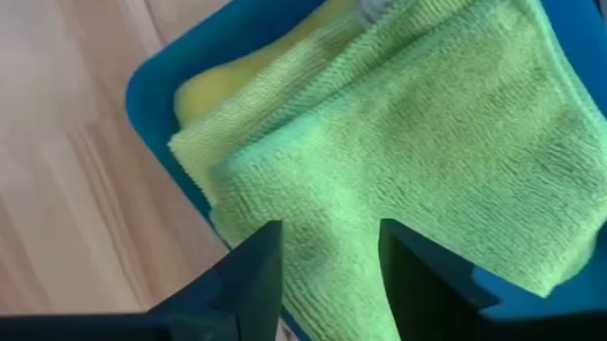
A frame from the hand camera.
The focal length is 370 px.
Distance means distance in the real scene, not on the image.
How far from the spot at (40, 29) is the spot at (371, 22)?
around 0.184 meters
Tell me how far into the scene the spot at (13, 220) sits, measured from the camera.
around 0.217 meters
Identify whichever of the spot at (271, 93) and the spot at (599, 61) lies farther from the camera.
the spot at (599, 61)
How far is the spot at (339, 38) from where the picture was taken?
around 0.140 meters
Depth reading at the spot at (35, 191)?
around 0.216 meters
